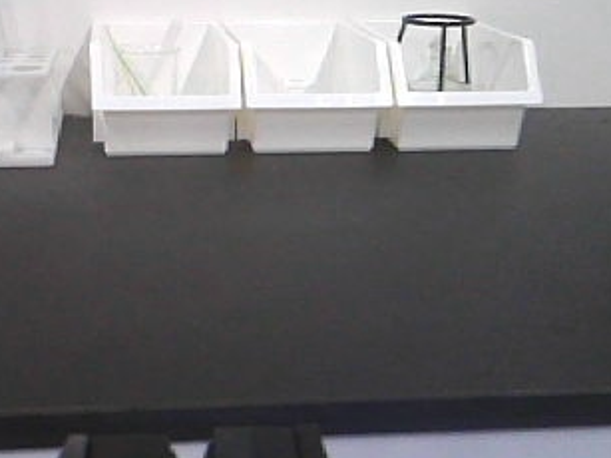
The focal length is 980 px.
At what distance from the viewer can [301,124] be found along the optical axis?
41.05 inches

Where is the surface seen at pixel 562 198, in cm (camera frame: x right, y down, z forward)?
(23.1, -2.8, 93.4)

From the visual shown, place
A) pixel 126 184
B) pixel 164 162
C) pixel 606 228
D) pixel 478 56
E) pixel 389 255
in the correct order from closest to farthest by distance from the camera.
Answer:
pixel 389 255 < pixel 606 228 < pixel 126 184 < pixel 164 162 < pixel 478 56

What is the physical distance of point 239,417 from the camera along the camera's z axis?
541mm

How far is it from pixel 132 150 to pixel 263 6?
30.1 centimetres

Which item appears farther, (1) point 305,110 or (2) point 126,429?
(1) point 305,110

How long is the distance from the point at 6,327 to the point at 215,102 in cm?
44.2

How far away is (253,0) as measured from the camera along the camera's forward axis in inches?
47.53

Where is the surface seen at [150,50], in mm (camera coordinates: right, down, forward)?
(-187, -216, 1180)

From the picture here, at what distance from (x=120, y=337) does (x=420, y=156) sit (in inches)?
20.40

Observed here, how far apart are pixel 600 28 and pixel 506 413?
33.78 inches

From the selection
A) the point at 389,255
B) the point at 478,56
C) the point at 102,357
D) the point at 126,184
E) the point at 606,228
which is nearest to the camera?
the point at 102,357

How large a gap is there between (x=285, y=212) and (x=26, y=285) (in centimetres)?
25.9

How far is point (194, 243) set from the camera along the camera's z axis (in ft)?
2.552

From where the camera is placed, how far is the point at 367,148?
1.069 metres

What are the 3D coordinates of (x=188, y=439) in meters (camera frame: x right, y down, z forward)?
(-0.064, 0.116, 0.535)

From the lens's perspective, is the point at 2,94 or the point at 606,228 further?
the point at 2,94

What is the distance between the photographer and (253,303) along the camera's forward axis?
0.673 meters

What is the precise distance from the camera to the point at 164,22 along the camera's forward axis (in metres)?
1.188

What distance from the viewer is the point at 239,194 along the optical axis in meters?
0.905

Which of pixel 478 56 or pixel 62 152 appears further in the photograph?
pixel 478 56

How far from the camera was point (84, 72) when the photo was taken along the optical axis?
119.1 centimetres

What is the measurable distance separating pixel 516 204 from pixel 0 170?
19.25 inches
